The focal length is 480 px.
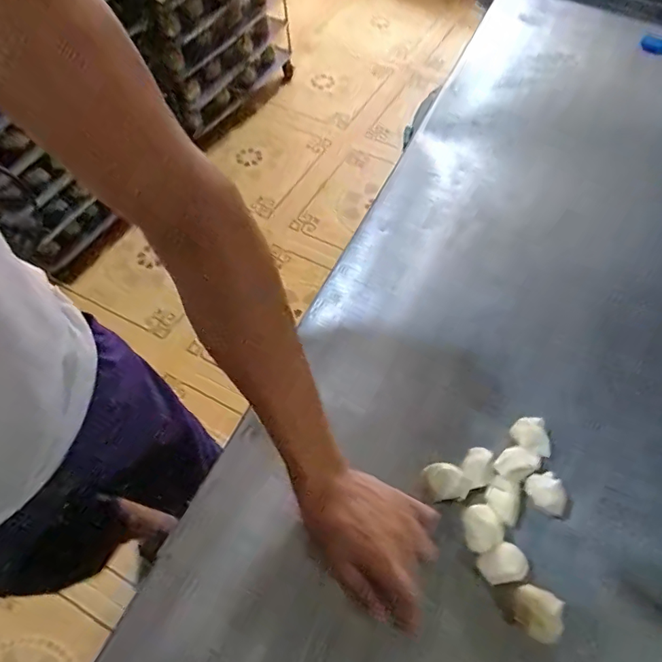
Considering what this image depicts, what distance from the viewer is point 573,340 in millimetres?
535

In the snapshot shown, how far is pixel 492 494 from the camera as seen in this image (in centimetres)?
45.5

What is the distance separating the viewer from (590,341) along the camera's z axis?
1.744ft

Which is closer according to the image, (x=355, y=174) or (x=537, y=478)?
(x=537, y=478)

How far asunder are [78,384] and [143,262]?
1.264 m

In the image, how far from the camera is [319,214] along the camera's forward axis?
1.805 m

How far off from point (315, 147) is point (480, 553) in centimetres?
183.7

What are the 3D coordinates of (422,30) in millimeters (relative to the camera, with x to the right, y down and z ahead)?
(433, -1402, 2284)

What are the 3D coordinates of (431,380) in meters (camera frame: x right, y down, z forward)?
(0.118, 0.058, 0.549)

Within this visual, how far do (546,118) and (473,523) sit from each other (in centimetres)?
86.3

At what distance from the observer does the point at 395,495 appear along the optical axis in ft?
1.479

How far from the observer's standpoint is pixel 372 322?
22.85 inches

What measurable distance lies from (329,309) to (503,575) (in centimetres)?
34.3

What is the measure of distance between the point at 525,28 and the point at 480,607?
1057mm

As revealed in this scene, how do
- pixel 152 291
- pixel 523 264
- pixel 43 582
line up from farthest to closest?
pixel 152 291, pixel 43 582, pixel 523 264

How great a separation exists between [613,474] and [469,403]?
16.3cm

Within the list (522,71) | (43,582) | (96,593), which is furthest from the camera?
(96,593)

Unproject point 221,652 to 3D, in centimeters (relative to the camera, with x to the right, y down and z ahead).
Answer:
(-9.8, 29.0, 42.1)

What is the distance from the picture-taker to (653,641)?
0.398 meters

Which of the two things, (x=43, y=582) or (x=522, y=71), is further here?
(x=522, y=71)

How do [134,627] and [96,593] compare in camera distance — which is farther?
[96,593]

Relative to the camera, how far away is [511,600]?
406 mm

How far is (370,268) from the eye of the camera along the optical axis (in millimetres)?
623
